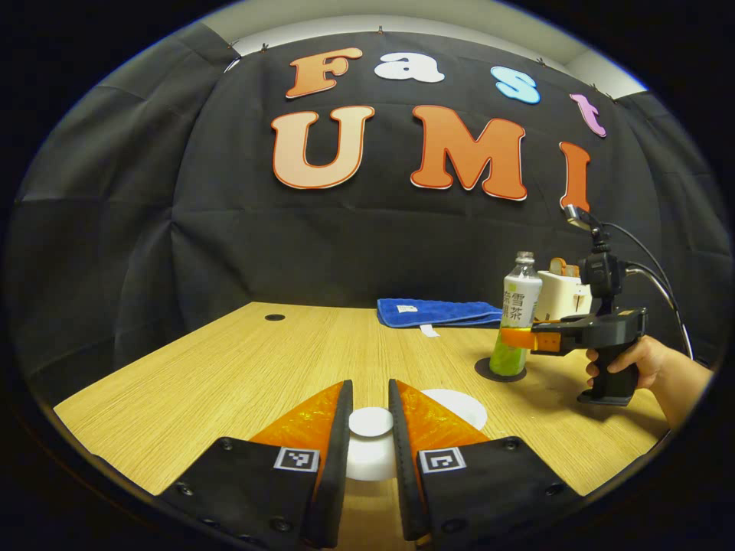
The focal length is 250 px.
Question: what is distance of the lid @ (x=370, y=422) to the camera
Answer: around 99mm

Question: Depth reading at the surface at (x=229, y=142)?
Answer: around 551mm

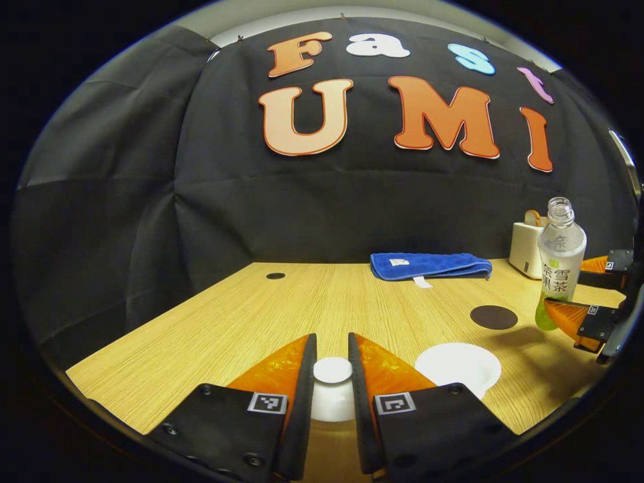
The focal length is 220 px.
Question: what is distance of the wooden table @ (x=276, y=308) to the camera
Answer: around 387mm

Question: Depth reading at the surface at (x=215, y=122)?
Answer: around 543mm

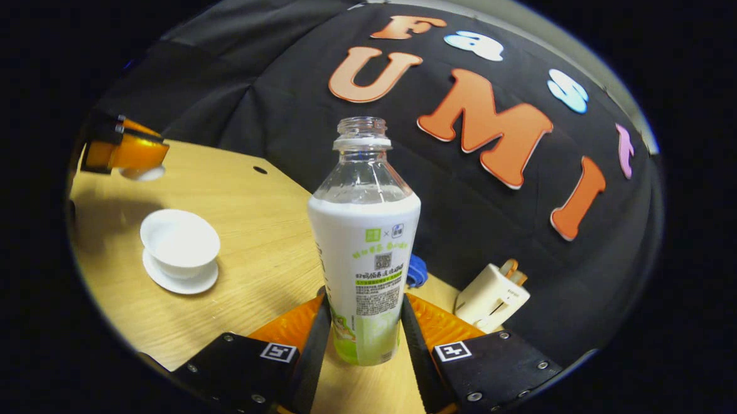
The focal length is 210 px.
Question: what is distance of the surface at (x=433, y=232) to the camera
Answer: around 474mm

Question: Depth reading at the surface at (x=476, y=175)?
Answer: around 422mm

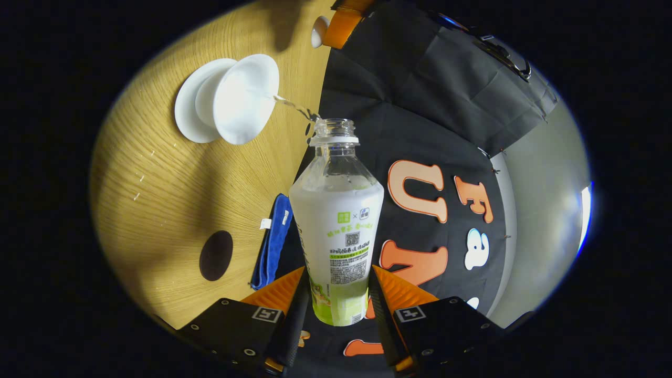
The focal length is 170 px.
Question: what is distance of the surface at (x=311, y=229) to the camera
Answer: around 88mm

Question: Depth reading at the surface at (x=411, y=156)?
Answer: around 652mm

